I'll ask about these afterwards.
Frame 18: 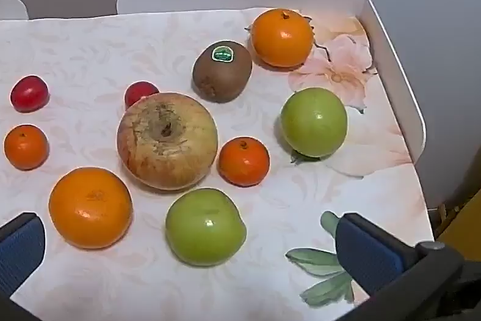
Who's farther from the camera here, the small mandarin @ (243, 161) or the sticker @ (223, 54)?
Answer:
Of the small mandarin @ (243, 161) and the sticker @ (223, 54), the more remote from the camera is the sticker.
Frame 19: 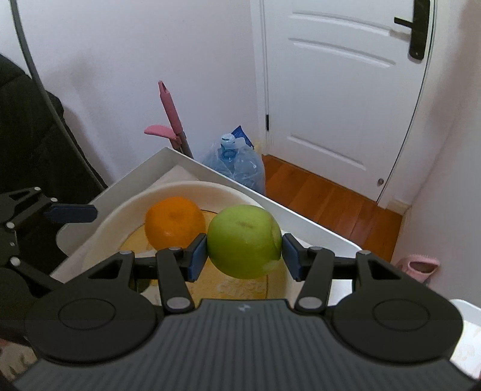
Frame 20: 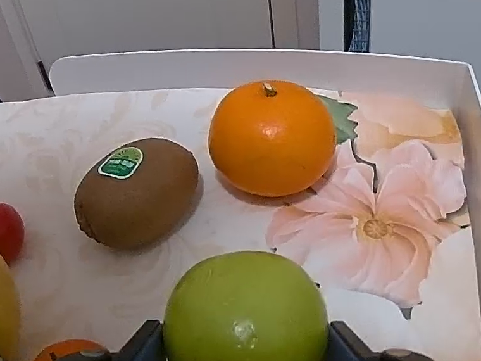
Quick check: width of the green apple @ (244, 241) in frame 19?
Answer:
Measured across, the green apple @ (244, 241) in frame 19 comes to 43mm.
